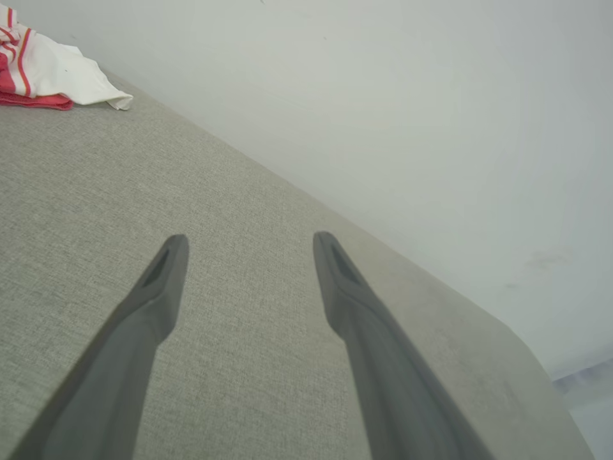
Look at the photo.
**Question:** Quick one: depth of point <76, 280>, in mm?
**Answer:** Looks like 180 millimetres.

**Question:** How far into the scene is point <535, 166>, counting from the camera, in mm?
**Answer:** It's about 662 millimetres away.

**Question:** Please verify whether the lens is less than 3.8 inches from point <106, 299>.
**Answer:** No

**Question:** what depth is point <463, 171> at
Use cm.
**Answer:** It's about 66.7 centimetres away.

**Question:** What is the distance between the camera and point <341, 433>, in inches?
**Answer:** Roughly 9.4 inches.

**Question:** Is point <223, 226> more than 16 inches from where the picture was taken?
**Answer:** No

